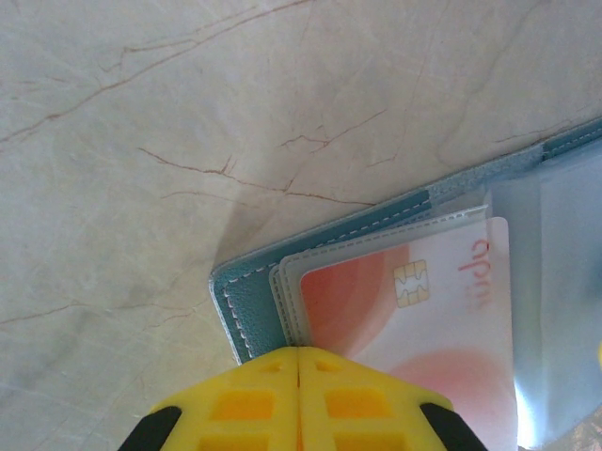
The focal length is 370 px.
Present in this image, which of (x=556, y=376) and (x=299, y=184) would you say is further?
(x=556, y=376)

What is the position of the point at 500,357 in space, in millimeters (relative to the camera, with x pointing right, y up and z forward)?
(58, -37, 103)

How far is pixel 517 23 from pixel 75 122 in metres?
0.106

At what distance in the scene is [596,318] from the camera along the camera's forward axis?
0.405 feet

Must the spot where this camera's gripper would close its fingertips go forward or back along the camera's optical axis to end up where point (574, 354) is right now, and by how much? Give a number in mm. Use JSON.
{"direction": "forward", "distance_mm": 29}

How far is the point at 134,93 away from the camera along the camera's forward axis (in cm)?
6.6

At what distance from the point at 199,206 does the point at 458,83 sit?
0.232 ft

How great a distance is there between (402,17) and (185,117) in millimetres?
53

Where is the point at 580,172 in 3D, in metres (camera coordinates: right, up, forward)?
(0.080, 0.015, 0.103)

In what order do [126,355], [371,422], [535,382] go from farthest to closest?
[535,382] → [126,355] → [371,422]

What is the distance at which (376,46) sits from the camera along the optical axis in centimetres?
8.2

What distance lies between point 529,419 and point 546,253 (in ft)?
0.191

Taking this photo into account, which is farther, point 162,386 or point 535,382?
point 535,382

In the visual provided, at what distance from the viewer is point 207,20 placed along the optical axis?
0.222 ft

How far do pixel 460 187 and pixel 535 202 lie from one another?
0.021 metres

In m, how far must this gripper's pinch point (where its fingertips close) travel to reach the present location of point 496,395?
0.061

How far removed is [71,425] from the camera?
78 millimetres

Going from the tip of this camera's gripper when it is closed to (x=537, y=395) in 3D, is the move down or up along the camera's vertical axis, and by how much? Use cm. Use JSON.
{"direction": "down", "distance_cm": 1.9}

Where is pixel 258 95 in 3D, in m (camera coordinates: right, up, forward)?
(-0.008, 0.027, 0.075)

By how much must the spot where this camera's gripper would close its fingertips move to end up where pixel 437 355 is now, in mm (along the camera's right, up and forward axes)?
(37, 1, 4)

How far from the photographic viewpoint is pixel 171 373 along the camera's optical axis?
84 millimetres

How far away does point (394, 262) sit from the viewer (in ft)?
0.286

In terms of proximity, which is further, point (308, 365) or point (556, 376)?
point (556, 376)

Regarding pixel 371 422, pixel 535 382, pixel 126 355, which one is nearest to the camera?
pixel 371 422

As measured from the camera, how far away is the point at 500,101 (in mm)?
99

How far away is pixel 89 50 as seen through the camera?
0.204ft

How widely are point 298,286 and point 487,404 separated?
7.1 centimetres
